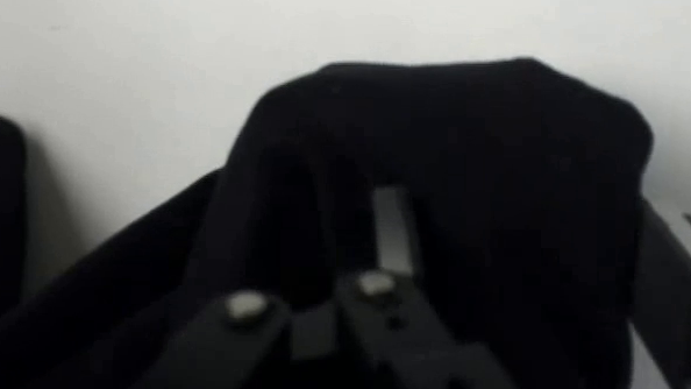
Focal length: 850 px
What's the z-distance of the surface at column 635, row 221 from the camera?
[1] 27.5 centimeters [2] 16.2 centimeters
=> [2]
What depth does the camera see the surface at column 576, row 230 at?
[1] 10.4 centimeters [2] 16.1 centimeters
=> [2]
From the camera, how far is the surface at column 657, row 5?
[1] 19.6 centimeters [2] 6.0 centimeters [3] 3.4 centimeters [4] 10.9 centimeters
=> [1]
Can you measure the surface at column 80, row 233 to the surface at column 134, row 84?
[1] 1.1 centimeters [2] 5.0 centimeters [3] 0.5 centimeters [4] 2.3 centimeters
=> [2]
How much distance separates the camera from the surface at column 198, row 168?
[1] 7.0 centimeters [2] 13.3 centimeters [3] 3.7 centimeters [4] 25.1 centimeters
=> [4]
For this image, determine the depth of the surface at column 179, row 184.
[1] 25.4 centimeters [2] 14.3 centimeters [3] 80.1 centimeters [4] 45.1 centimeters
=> [1]
